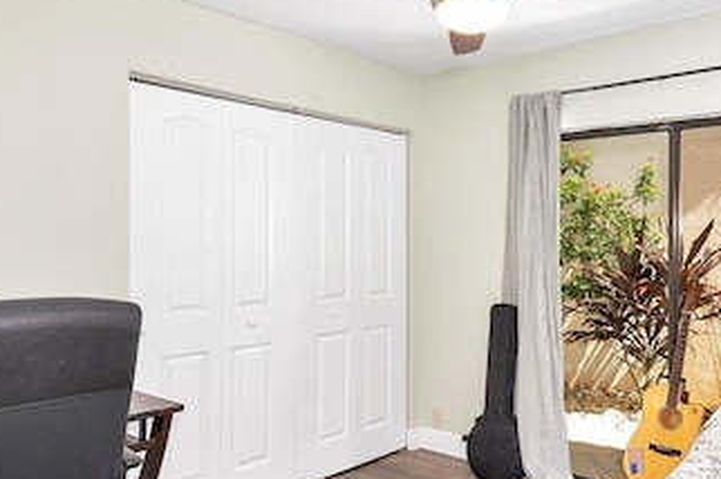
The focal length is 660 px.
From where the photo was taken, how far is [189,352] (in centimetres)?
332

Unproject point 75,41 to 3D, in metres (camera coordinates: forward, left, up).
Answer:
(2.94, 1.17, 0.83)

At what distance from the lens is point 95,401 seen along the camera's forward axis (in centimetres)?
194

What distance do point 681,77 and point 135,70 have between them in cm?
269

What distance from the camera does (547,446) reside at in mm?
3554

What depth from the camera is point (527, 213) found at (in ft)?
12.2

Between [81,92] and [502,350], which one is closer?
[81,92]

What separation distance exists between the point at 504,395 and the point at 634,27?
2.18 metres

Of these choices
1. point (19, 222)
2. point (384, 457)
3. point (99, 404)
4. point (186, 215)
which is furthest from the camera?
point (384, 457)

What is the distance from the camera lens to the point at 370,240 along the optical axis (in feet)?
13.8

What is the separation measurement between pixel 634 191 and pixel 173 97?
8.22 feet

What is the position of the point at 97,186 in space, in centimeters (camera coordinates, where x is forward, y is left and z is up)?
(300, 110, 23)

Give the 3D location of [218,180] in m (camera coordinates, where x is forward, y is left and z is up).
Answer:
(3.44, 0.69, 0.30)

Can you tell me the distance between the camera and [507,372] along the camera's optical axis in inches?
148

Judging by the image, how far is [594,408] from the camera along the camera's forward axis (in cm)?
383

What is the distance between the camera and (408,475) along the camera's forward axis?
392 centimetres

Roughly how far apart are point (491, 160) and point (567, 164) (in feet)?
1.56

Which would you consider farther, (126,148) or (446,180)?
(446,180)

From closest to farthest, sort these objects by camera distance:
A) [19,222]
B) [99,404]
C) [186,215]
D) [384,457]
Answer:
[99,404] → [19,222] → [186,215] → [384,457]

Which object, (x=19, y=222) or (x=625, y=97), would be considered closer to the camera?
(x=19, y=222)

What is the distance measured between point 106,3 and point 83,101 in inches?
17.8

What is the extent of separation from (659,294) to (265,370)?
86.7 inches

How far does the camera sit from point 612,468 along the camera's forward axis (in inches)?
144
